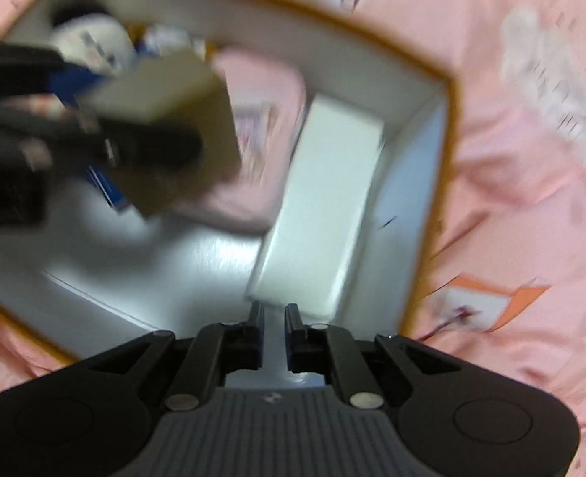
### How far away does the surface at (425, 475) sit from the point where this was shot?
About 3.6 cm

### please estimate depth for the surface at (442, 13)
About 19.1 cm

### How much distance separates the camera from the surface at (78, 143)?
About 7.2 cm

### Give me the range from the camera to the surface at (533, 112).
About 28.4 cm

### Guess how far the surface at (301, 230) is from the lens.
About 20.0 cm

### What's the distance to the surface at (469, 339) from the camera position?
About 20.8 cm

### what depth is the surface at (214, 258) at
About 20.6 cm

